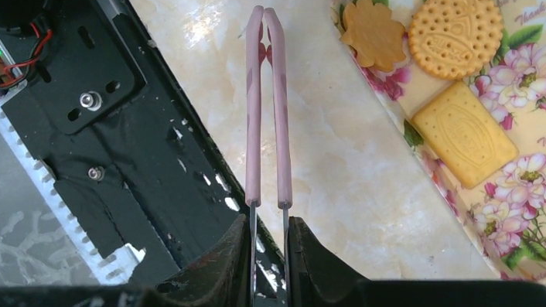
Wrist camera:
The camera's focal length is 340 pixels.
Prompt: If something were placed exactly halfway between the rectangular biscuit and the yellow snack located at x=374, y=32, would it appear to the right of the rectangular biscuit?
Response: No.

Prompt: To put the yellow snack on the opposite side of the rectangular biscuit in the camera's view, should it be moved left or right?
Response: Right.

